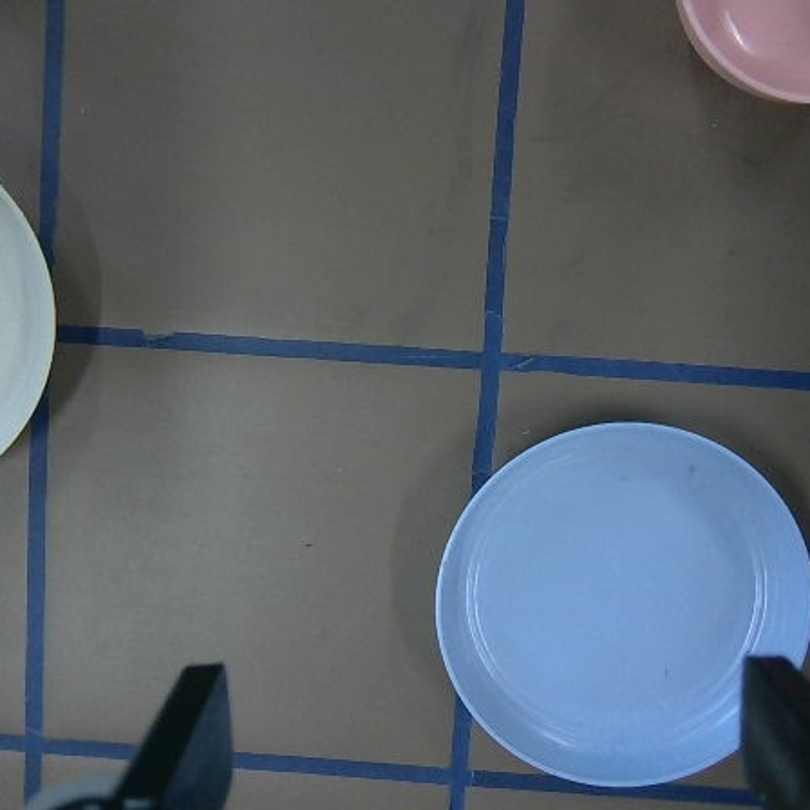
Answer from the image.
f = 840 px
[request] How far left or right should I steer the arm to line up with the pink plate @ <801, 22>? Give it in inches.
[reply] 7.3 inches to the right
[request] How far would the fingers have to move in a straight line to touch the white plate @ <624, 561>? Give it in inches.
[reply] 12.9 inches
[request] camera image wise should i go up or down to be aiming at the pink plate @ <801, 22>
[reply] up
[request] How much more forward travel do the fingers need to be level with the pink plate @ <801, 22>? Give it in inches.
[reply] 11.9 inches
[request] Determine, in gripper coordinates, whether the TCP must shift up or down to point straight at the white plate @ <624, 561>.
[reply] down
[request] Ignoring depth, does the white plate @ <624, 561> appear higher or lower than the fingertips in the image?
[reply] higher
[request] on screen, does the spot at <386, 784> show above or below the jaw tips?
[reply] below
